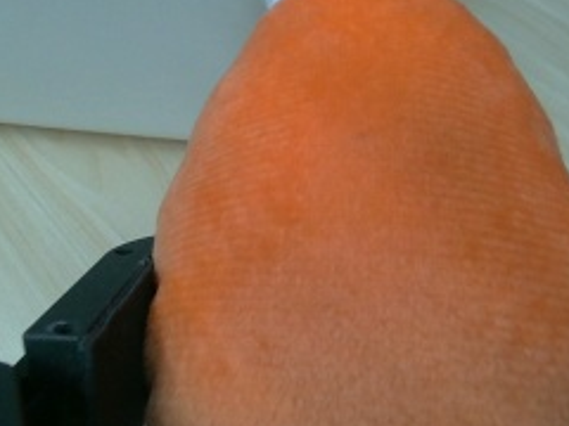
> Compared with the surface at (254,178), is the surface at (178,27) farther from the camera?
Yes.
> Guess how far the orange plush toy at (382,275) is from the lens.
6.5 centimeters.
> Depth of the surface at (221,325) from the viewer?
6.9 centimeters.
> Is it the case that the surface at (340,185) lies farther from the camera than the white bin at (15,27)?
No.
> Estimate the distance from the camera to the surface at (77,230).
25.7 centimeters.
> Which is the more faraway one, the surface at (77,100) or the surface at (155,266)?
The surface at (77,100).
